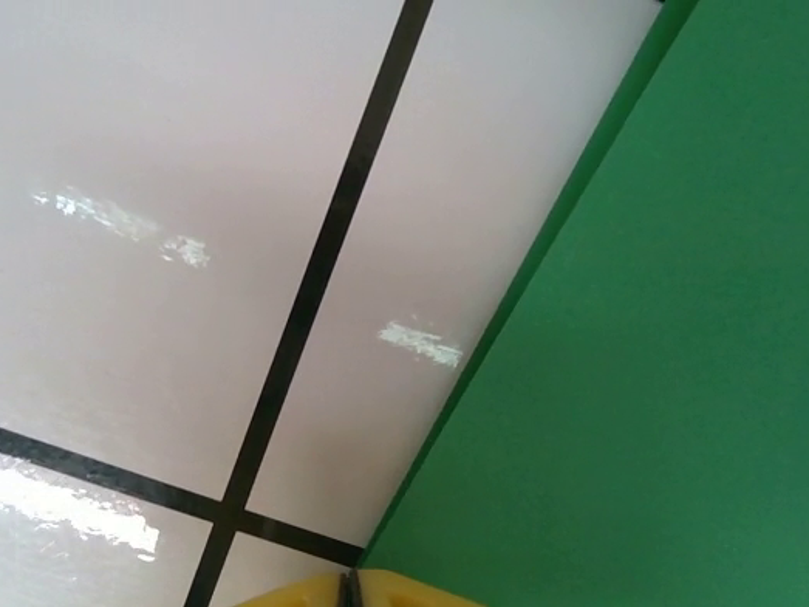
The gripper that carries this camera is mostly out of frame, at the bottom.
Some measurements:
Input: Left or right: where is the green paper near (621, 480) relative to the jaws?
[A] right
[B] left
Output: [A]
